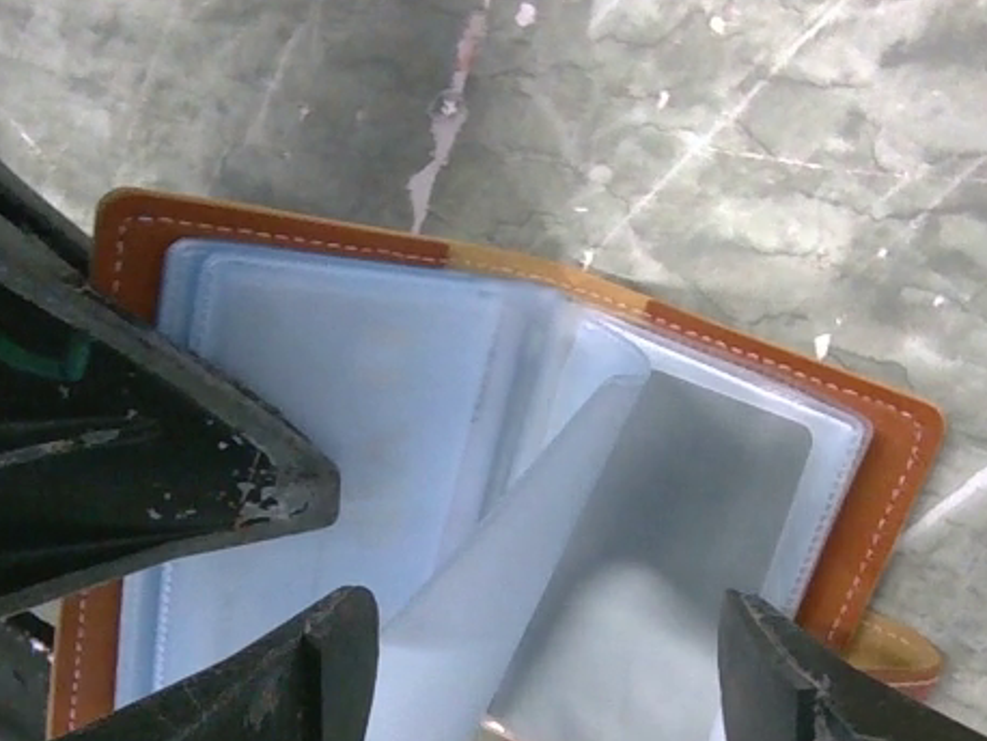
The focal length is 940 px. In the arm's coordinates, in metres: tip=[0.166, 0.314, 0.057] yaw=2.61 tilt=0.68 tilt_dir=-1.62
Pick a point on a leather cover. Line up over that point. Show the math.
Leather cover: pixel (149, 220)
Spot straight below the gripper: (631, 533)
Gap right in the picture ≈ -0.054 m
Gap up in the picture ≈ 0.061 m
Picture right, in the arm's axes = (cos(yaw), sin(yaw)) = (cos(2.61), sin(2.61)) = (-0.862, 0.507)
Picture up, in the arm's axes = (-sin(yaw), cos(yaw)) = (-0.507, -0.862)
Move = gap right · picture right + gap up · picture up = -0.054 · (-0.862, 0.507) + 0.061 · (-0.507, -0.862) = (0.016, -0.080) m
Target = tip + move = (0.166, 0.314) + (0.016, -0.080) = (0.182, 0.234) m
Distance to move = √(0.016² + (-0.080)²) = 0.082 m
Lined up before moving (within 0.02 m)? 0.082 ≥ 0.02, so no
